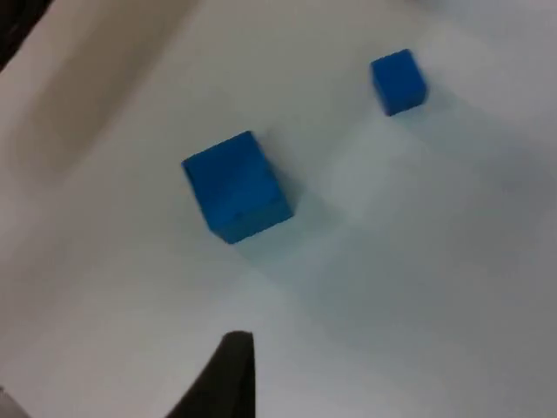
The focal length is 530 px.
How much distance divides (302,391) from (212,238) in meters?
0.118

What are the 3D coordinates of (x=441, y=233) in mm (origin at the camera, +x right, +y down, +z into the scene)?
(107, 6, 347)

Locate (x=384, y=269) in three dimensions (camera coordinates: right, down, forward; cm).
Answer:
(7.0, 3.0, 34.6)

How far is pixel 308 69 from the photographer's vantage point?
1.280 ft

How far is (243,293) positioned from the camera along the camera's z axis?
35.6 cm

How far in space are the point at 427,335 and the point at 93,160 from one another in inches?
10.47

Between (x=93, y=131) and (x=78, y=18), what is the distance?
0.101 meters

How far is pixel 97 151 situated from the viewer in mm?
397

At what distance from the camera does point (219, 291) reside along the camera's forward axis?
35.8cm

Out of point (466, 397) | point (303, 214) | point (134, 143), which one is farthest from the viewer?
point (134, 143)

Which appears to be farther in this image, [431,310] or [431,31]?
[431,31]

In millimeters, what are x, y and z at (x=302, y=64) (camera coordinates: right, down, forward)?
(18, -118, 392)

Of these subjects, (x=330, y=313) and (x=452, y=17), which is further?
(x=452, y=17)

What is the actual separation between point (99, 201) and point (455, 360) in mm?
265

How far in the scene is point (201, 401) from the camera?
0.084 metres

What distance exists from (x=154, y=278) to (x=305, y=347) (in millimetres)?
114

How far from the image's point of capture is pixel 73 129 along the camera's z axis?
0.405m

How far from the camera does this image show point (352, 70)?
1.263ft

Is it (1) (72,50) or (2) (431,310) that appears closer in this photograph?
(2) (431,310)

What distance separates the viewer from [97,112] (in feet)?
1.332

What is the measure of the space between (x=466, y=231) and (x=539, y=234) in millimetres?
44

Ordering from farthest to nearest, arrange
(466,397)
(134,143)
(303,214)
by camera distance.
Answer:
(134,143)
(303,214)
(466,397)

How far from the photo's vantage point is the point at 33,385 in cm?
36.1
